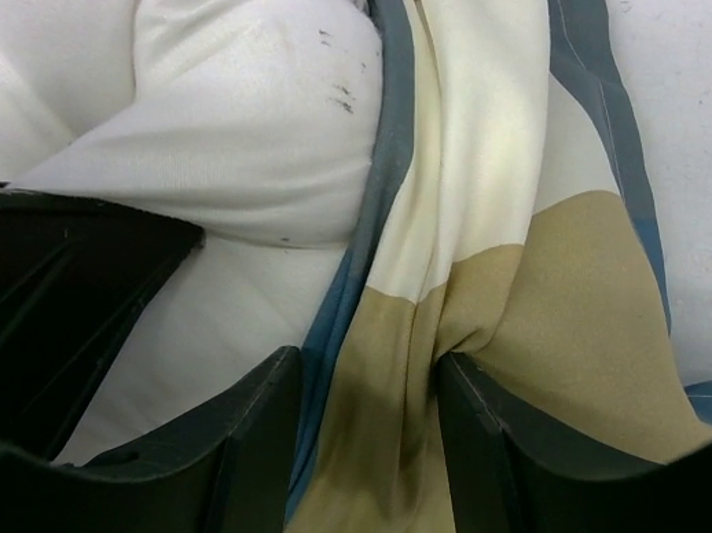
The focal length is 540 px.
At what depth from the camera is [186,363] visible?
0.139 m

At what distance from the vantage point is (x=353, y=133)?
5.08 inches

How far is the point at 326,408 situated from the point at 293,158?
6.2 cm

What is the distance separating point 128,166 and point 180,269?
0.030 m

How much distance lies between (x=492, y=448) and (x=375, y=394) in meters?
0.056

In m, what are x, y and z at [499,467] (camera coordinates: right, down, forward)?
(0.020, 0.028, 0.069)

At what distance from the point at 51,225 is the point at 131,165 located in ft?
0.073

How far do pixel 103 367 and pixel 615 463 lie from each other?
4.33 inches

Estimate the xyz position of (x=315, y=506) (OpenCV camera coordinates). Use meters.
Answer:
(-0.011, 0.064, 0.136)

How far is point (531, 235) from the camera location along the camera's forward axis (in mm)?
138

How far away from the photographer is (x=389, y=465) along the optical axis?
129mm

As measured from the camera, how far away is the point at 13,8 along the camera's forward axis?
0.134m

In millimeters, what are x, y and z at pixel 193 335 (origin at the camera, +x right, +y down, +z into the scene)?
(-43, 19, 138)

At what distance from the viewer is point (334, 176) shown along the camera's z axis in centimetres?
13.0

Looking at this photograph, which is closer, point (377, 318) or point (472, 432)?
point (472, 432)

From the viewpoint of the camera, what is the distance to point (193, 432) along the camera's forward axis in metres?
0.082

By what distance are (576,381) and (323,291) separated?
68 millimetres

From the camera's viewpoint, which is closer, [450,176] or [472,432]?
[472,432]

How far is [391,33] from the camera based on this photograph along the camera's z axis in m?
0.132

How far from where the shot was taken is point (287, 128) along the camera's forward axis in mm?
124

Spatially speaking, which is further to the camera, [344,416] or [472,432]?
[344,416]
